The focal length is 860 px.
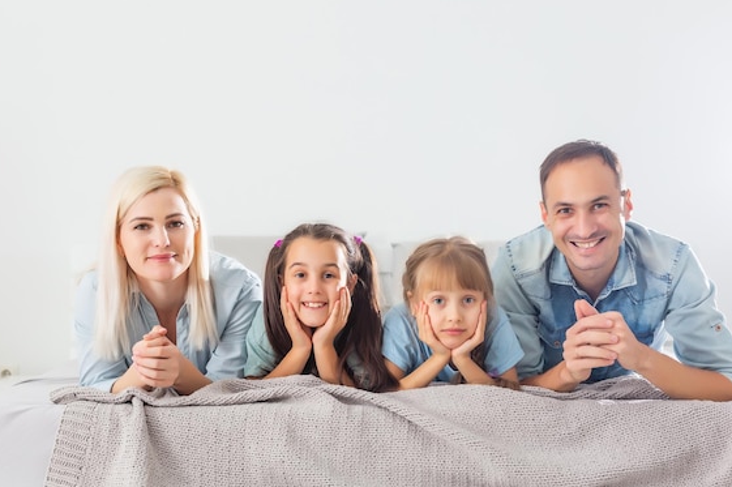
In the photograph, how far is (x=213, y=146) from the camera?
305cm

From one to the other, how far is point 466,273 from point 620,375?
470mm

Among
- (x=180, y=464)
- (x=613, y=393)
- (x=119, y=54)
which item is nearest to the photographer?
(x=180, y=464)

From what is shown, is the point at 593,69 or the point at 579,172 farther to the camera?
the point at 593,69

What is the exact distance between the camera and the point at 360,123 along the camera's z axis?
10.0 ft

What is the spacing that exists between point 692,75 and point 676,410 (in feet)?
6.79

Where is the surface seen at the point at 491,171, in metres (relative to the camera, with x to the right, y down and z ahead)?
(0.45, -0.26, 3.08)

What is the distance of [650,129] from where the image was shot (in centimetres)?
315

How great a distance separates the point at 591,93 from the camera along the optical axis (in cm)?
312

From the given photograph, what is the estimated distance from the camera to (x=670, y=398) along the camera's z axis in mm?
1597

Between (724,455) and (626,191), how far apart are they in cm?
56

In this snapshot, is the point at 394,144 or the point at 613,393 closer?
the point at 613,393

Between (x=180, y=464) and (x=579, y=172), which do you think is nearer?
(x=180, y=464)

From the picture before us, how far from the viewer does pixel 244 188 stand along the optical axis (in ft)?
10.0

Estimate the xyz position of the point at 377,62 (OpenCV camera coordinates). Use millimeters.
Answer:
(42, -649, 3054)

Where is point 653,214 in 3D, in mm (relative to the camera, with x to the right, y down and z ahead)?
(1062, -106, 3163)

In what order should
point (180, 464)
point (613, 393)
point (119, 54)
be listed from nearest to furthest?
point (180, 464)
point (613, 393)
point (119, 54)

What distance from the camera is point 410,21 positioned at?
305 cm

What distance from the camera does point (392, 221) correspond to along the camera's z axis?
3.05 m

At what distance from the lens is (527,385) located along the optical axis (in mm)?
1690

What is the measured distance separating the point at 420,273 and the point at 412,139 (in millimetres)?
1420

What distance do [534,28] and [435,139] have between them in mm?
542

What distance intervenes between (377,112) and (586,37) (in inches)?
32.0
